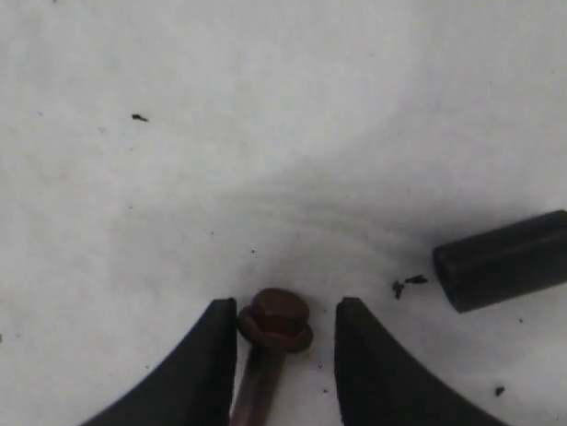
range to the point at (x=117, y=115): 12.4 centimeters
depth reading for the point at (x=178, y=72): 12.2 centimeters
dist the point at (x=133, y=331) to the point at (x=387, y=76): 10.4 centimeters
